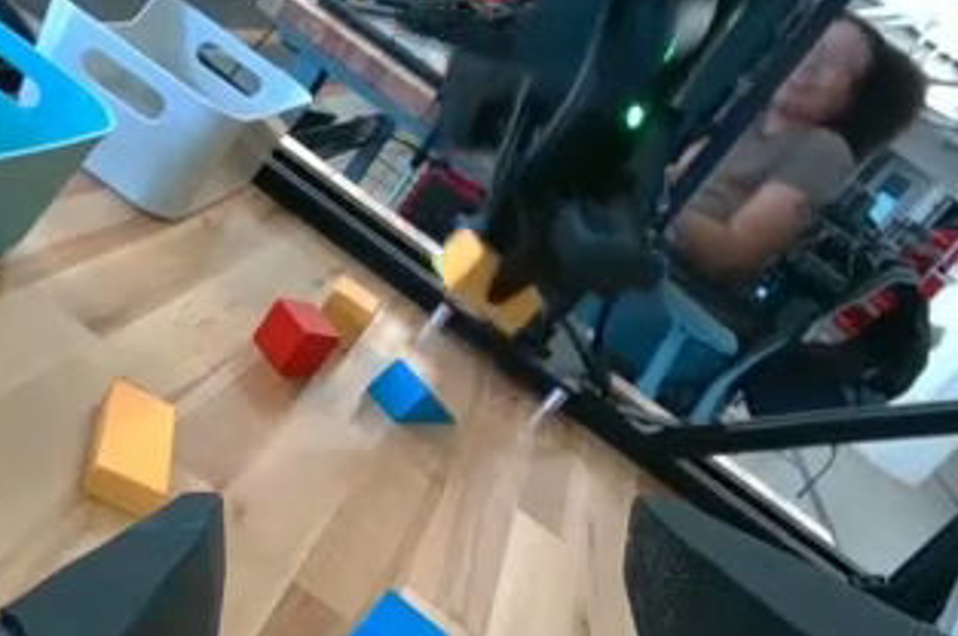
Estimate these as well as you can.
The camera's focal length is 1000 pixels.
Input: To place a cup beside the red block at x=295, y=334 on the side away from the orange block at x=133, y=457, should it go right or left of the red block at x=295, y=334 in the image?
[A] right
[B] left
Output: [A]
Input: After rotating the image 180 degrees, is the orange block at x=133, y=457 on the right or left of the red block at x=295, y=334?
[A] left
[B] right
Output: [B]
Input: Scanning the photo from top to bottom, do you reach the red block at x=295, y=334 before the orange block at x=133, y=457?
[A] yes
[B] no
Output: [A]
